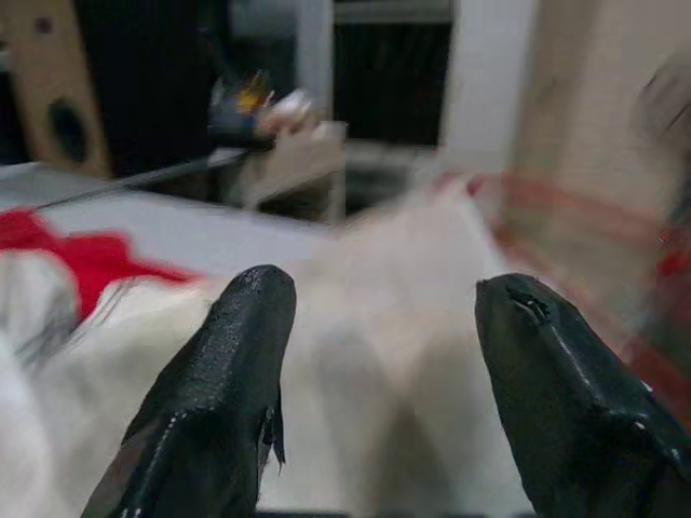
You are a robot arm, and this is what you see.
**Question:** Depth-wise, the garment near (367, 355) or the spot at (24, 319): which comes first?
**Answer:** The garment near (367, 355).

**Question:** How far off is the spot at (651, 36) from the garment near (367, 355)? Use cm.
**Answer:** ~110.8cm.

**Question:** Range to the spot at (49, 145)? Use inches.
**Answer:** ~32.7in.

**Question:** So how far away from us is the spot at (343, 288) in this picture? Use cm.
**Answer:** ~13.2cm.

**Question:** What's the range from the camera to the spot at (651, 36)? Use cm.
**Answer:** ~88.6cm.

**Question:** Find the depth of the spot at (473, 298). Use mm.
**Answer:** ~117mm.

